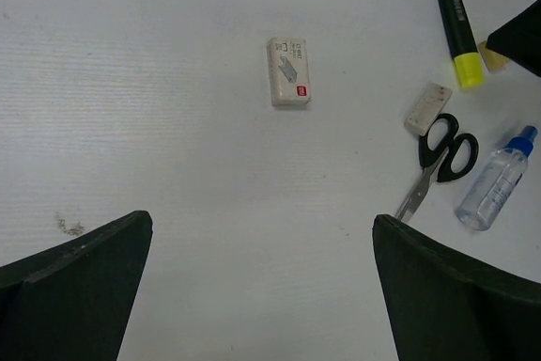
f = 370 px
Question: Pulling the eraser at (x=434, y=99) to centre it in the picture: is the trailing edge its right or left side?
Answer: Right

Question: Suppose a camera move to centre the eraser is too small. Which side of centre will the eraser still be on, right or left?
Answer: Right

